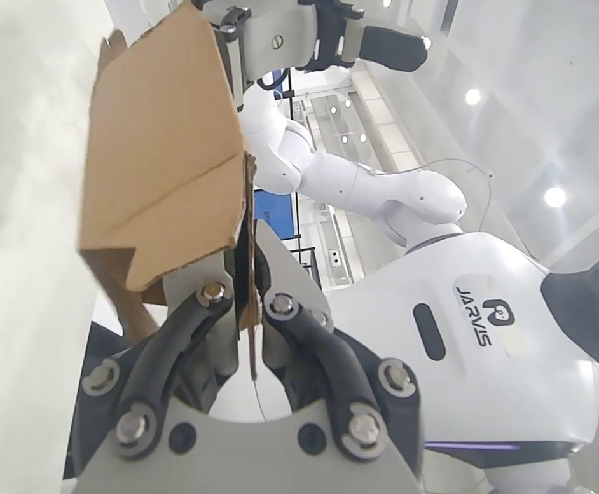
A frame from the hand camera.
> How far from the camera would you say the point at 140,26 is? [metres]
2.010 metres
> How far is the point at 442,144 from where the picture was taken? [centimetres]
499.7 centimetres
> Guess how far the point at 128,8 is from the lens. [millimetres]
1833 millimetres
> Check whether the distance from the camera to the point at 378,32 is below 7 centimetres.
No
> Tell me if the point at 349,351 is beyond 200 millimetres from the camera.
No
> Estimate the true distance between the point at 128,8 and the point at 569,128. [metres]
4.268 metres
